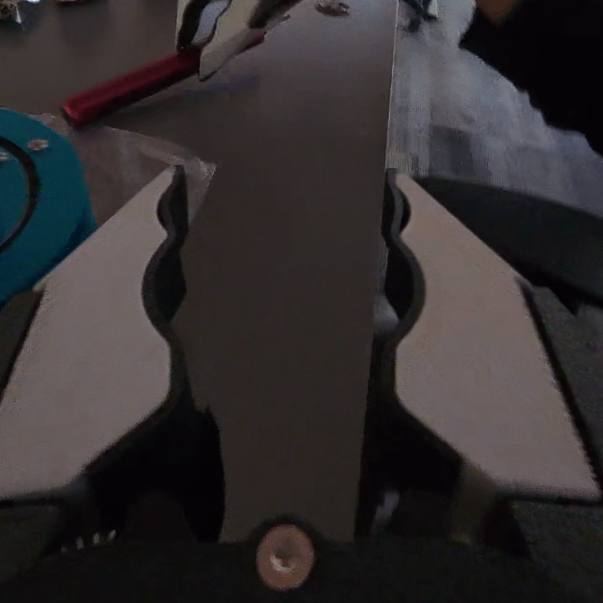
<question>please estimate depth for the surface at (x=11, y=166)
Give it in centimetres. Roughly is fine. Reply in plain English.</question>
<answer>The depth at the surface at (x=11, y=166) is 19 cm.</answer>
<question>dist the surface at (x=11, y=166) to the surface at (x=85, y=2)? Give it in centimetres. Roughly is fine. Reply in plain English.</question>
<answer>Straight-line distance, the surface at (x=11, y=166) to the surface at (x=85, y=2): 33 cm.</answer>
<question>Quick one: depth of the surface at (x=315, y=189)? Give it in centimetres. Roughly is fine. Reply in plain English.</question>
<answer>Looking through the camera, the surface at (x=315, y=189) is about 31 cm away.</answer>
